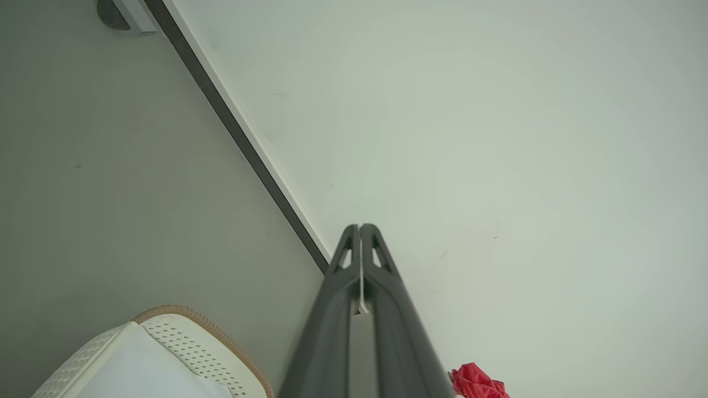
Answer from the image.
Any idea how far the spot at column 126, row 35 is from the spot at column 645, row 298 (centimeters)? 163.1
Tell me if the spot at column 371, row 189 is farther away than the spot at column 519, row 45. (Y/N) Y.
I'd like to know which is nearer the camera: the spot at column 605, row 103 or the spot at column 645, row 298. spot at column 605, row 103
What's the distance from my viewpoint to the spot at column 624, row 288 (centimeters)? 84.1
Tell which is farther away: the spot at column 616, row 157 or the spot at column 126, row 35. spot at column 616, row 157
